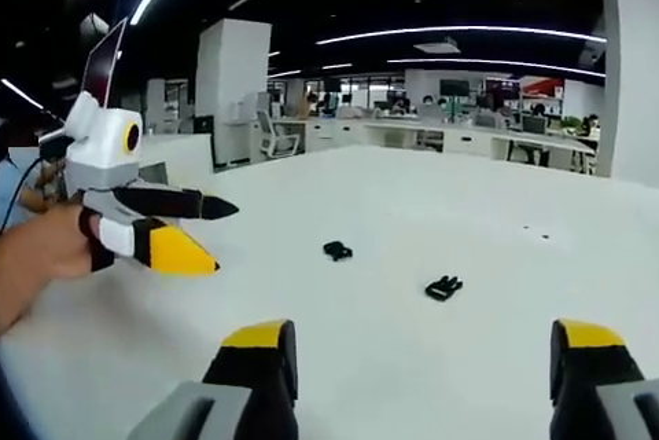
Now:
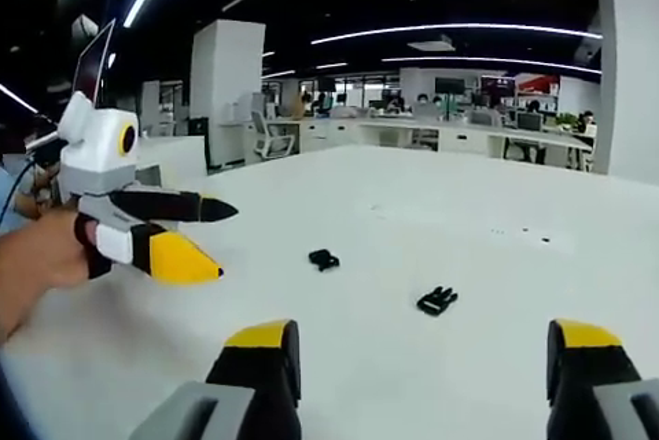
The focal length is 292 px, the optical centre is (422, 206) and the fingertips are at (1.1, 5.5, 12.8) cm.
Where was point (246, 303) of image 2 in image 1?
[246, 298]
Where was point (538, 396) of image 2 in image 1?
[541, 396]
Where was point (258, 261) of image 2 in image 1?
[262, 256]
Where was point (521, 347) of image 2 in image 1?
[522, 341]
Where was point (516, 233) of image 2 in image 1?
[518, 230]
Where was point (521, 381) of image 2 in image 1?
[522, 378]
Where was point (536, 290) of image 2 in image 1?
[537, 286]
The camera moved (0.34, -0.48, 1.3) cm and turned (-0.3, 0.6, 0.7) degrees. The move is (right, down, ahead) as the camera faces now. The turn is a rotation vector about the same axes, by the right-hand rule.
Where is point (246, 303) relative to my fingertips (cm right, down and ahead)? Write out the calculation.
Same point in image 1: (246, 298)
Lens distortion: too large to triangulate
Estimated depth ≈ 20.9 cm
Right of the camera ≈ -15.2 cm
Down from the camera ≈ 8.4 cm
From the fingertips = (right, down, depth) - fingertips = (-15.2, 8.4, 20.9) - (1.1, 5.5, 12.8) = (-16.3, 2.9, 8.1) cm
Between the fingers? no
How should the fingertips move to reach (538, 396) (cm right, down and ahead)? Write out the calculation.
Same point in image 1: (541, 396)
Lens distortion: too large to triangulate
Estimated depth ≈ 14.2 cm
Right of the camera ≈ 7.2 cm
Down from the camera ≈ 11.8 cm
From the fingertips = (right, down, depth) - fingertips = (7.2, 11.8, 14.2) - (1.1, 5.5, 12.8) = (6.1, 6.3, 1.4) cm
Between the fingers? no
